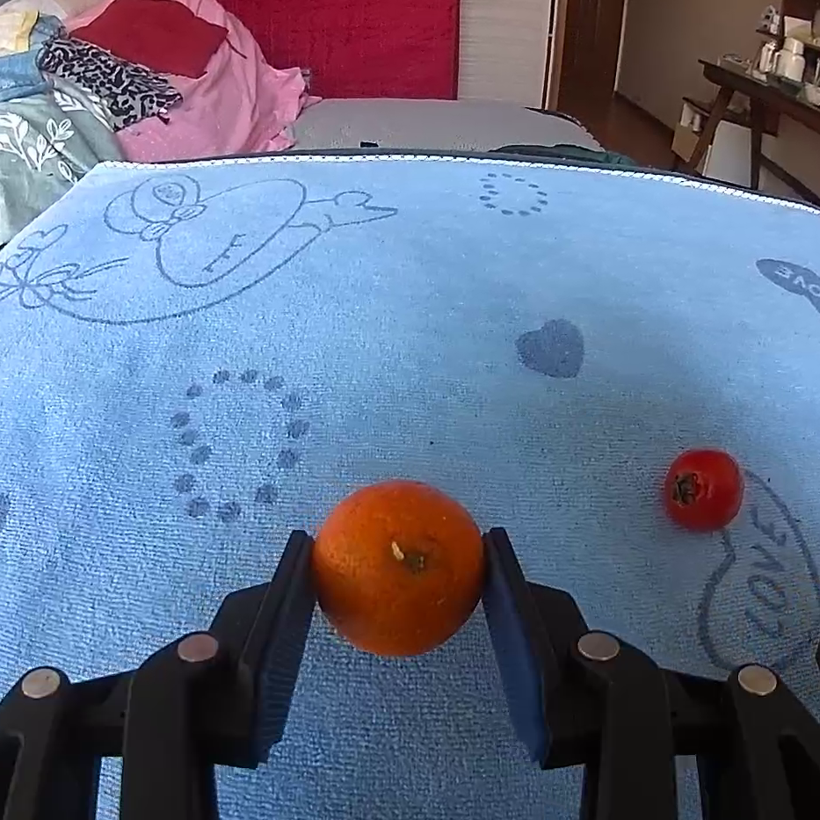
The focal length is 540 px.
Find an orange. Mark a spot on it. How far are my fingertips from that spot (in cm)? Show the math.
Where the fingertips would meet: pixel (397, 547), depth ≈ 13.1 cm
Orange: pixel (394, 607), depth ≈ 10.1 cm
Ahead = object depth − fingertip depth = 10.1 − 13.1 = -3.0 cm
Right of the fingertips ≈ -0.1 cm
Down from the fingertips ≈ 0.5 cm
Straight-line distance = √(ahead² + right² + down²) = √((-3.0)² + (-0.1)² + 0.5²) = 3.0 cm
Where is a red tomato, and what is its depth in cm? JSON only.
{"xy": [703, 489], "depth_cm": 15.0}
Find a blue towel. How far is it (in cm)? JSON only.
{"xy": [403, 317], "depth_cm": 22.8}
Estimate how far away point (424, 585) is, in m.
0.10
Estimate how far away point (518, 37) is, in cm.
260.1
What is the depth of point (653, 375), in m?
0.21
